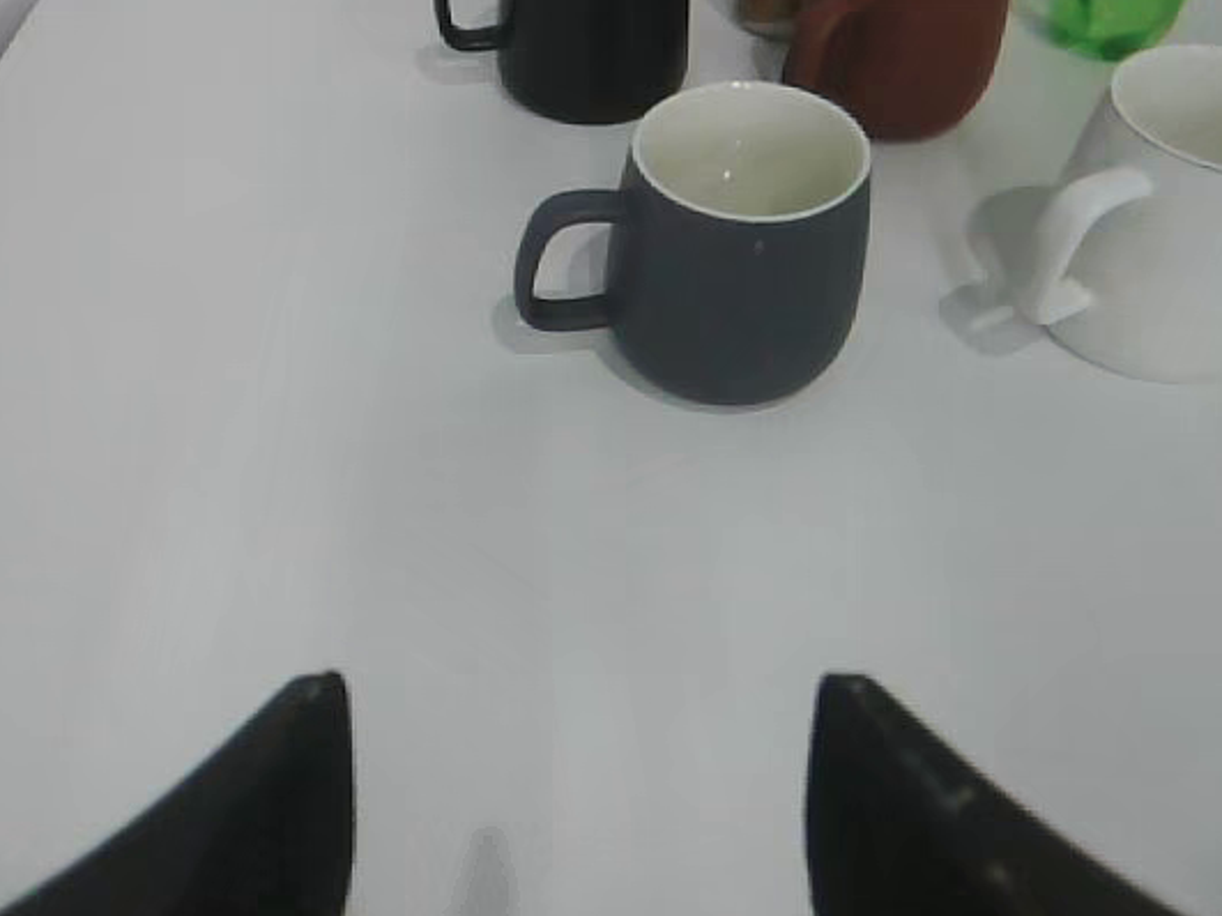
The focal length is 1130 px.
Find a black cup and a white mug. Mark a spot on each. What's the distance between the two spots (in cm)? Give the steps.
Black cup: at (737, 247), depth ≈ 35.0 cm
White mug: at (1188, 215), depth ≈ 36.4 cm
Difference across the image ≈ 14.6 cm
Depth difference = 36.4 - 35.0 = 1.4 cm
Total distance = √(difference across the image² + depth difference²) = √(14.6² + 1.4²) = 14.7 cm
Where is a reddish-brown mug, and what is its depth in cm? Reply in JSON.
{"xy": [919, 33], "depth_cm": 46.8}
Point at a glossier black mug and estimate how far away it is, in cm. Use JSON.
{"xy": [576, 28], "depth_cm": 49.0}
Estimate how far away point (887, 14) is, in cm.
46.6
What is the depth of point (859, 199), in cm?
35.3
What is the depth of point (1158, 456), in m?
0.382
